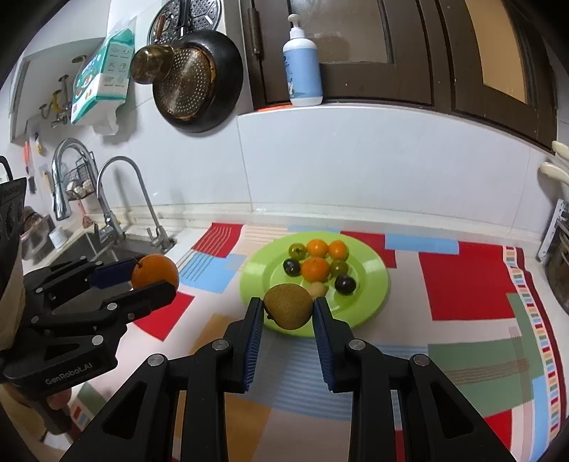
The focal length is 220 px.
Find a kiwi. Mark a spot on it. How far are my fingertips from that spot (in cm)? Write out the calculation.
Where the fingertips would meet: at (289, 304), depth ≈ 12.9 cm
Kiwi: at (287, 302), depth ≈ 10.7 cm
Forward = object depth - fingertip depth = 10.7 - 12.9 = -2.2 cm
Right of the fingertips ≈ -0.1 cm
Down from the fingertips ≈ -0.8 cm
Straight-line distance = √(forward² + right² + down²) = √((-2.2)² + (-0.1)² + (-0.8)²) = 2.3 cm
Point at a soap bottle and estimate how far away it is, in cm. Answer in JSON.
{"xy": [301, 95], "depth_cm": 30.8}
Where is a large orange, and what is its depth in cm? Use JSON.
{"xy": [153, 268], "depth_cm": 13.1}
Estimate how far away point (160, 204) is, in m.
0.549
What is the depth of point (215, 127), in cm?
37.3
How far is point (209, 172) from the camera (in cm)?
44.2
